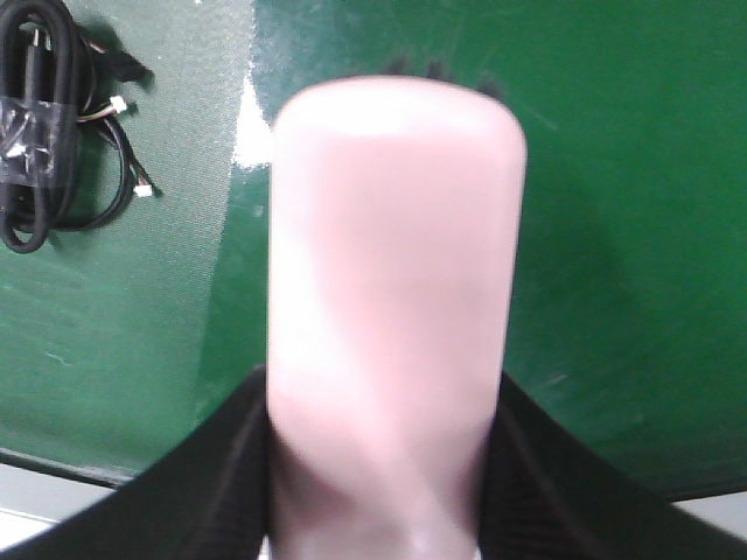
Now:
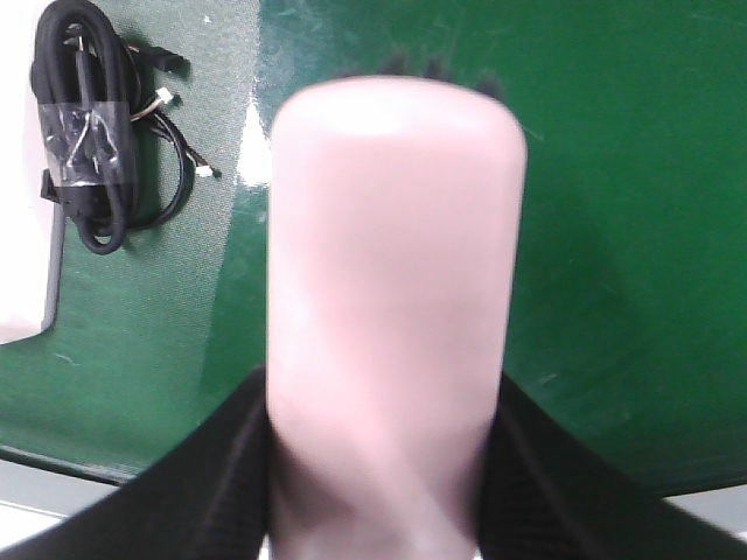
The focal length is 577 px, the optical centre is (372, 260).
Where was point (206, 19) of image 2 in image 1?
[196, 0]
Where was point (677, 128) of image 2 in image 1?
[700, 118]
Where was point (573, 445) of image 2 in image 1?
on the gripper
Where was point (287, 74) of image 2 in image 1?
[284, 59]
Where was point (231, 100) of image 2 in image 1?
[225, 88]
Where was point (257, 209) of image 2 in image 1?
[253, 203]
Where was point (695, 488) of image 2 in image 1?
[706, 492]
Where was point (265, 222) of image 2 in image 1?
[263, 217]
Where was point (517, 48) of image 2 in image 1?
[530, 31]
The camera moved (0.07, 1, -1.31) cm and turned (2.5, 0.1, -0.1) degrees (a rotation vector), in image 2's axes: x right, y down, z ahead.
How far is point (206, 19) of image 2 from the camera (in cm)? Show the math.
In image 1: (196, 0)
Lens distortion: small
Without the rotation = (196, 0) rotated by (-2.5, -0.1, 0.1) degrees = (199, 29)
Parallax in y = 29 - 19 = 10 px
Pixels from centre = 29 - 260 = -231 px
Depth = (focal length * move down - pixels from centre * move ahead) / parallax = (577 * 1 - (-231) * (-1.31)) / 10 = (577 - 302.61) / 10 = 274.39 / 10 = 27.4 cm
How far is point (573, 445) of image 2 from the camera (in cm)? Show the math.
In image 1: it moves with the camera, so can't triangulate
Depth by eye ~ 8.6 cm
